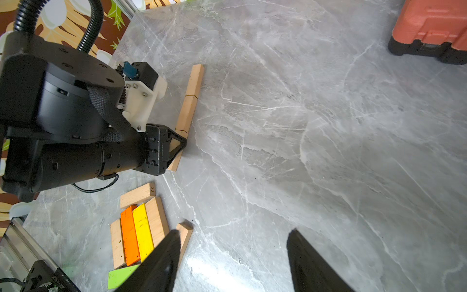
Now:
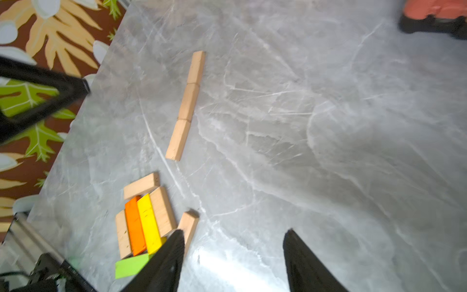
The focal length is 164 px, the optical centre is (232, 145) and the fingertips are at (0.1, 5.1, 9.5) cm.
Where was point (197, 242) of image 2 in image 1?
[190, 253]
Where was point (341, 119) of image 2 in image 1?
[333, 136]
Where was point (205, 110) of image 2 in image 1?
[203, 122]
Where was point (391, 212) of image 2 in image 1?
[380, 230]
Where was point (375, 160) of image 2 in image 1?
[364, 178]
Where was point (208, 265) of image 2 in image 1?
[200, 278]
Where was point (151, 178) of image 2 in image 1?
[147, 188]
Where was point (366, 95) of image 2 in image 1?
[357, 113]
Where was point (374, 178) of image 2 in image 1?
[364, 196]
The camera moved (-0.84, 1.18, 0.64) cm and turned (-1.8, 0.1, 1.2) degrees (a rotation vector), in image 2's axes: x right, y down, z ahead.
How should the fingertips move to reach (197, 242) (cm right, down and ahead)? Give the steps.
Same point in image 1: (190, 253)
Lens distortion: small
Without the rotation = (190, 253) rotated by (1.8, -0.1, -1.2) degrees = (193, 247)
Parallax in y = 247 - 242 = 5 px, too small to triangulate
Depth by eye ≈ 26.2 cm
Right of the camera ≈ -5.5 cm
Down from the camera ≈ 14.4 cm
Offset = (right, down, depth) - fingertips = (-5.5, 14.4, 26.2) - (0.1, 5.1, 9.5) = (-5.6, 9.3, 16.7) cm
Would closing now pinch that exact spot? no
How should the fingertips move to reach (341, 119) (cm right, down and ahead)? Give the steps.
Same point in image 1: (333, 136)
Lens distortion: small, but non-square pixels can throw off triangulation
Depth by eye ≈ 23.6 cm
Right of the camera ≈ 15.8 cm
Down from the camera ≈ -3.5 cm
Offset = (right, down, depth) - fingertips = (15.8, -3.5, 23.6) - (0.1, 5.1, 9.5) = (15.7, -8.6, 14.1) cm
Would closing now pinch that exact spot? no
